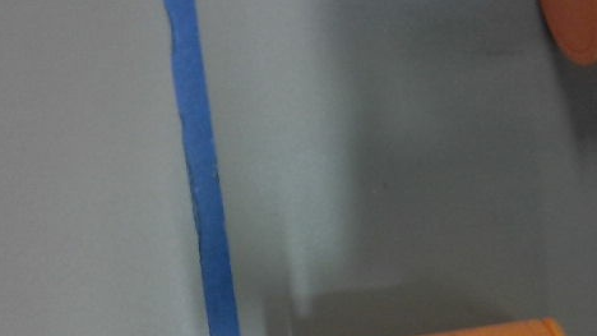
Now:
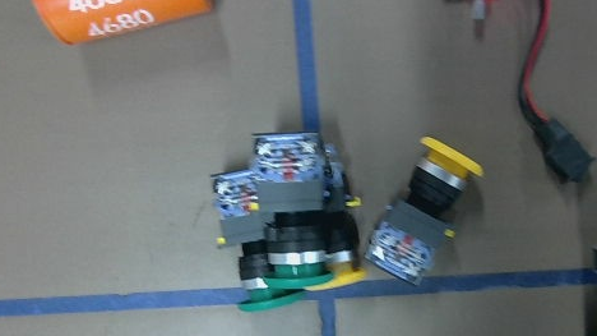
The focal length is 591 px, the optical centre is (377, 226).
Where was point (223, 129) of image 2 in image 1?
out of view
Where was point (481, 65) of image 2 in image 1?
out of view
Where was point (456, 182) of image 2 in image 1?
out of view
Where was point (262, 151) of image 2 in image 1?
out of view
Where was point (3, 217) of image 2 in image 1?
out of view
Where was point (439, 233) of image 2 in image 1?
out of view
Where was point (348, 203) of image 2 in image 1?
out of view
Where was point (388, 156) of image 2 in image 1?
out of view
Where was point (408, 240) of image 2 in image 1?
out of view
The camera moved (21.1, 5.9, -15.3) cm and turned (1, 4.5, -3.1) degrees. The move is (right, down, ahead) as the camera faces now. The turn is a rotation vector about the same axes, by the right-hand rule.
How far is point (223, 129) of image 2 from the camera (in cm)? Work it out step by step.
Match in image 1: out of view, so can't triangulate
Depth by eye ≈ 34.7 cm
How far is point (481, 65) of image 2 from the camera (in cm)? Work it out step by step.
Match in image 1: out of view, so can't triangulate
Depth by eye ≈ 35.0 cm
